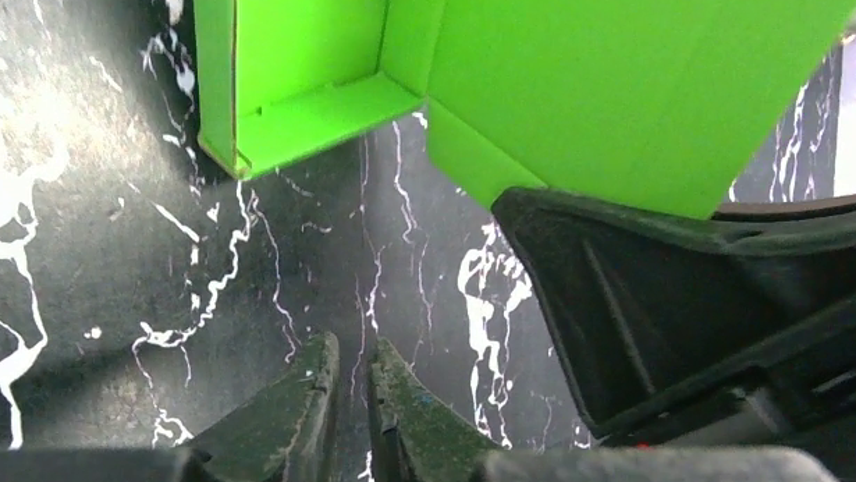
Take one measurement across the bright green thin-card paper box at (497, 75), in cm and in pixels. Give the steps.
Real span ≈ 14.5 cm
Opposite edges: (199, 75), (806, 75)
Span in pixels = 806 - 199 = 607 px
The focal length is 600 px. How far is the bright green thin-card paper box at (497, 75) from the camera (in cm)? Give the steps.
Depth = focal length × real span / span in pixels = 600 × 14.5 / 607 = 14.3 cm
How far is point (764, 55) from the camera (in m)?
0.123
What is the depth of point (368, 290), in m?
0.239
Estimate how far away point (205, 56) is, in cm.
16.5
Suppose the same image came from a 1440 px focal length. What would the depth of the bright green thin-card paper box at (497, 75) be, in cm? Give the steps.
Depth = focal length × real span / span in pixels = 1440 × 14.5 / 607 = 34.4 cm
